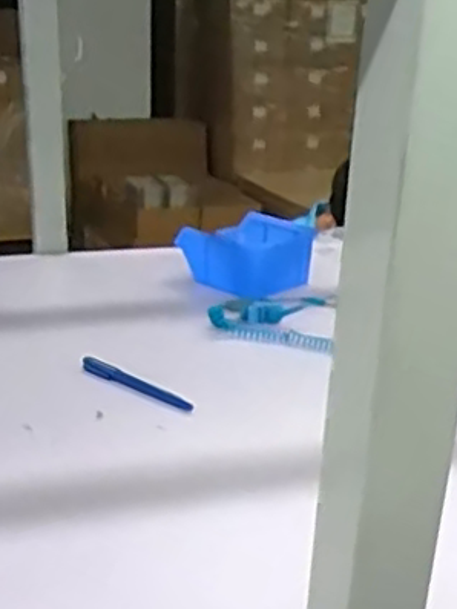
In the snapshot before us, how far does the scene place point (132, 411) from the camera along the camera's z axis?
2.571 feet

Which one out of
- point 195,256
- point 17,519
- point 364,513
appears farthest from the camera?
point 195,256

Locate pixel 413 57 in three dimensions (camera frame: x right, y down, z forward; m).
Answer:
(0.060, -0.079, 0.309)

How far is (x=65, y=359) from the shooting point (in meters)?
0.897

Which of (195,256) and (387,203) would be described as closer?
(387,203)

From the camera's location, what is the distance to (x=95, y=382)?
2.751 ft

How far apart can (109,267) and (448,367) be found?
2.706 feet

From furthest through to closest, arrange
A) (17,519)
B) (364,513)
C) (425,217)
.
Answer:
(17,519) → (364,513) → (425,217)

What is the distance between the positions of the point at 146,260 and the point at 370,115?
82.3cm

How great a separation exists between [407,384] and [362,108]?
0.103m

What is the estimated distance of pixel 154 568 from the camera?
610 millimetres

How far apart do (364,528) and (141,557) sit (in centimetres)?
28.6

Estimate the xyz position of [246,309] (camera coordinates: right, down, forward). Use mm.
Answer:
(19, 7, 1013)

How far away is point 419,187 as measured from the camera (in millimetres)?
322

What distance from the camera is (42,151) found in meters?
1.207

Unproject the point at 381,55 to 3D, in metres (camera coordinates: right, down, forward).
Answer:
(0.053, -0.085, 0.330)

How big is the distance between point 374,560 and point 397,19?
20.9 centimetres

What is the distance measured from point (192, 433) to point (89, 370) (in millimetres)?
158

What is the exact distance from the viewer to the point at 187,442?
2.439 feet

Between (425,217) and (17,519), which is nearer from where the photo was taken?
(425,217)

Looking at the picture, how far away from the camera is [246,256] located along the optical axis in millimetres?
1133

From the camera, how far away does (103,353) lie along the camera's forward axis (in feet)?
3.041
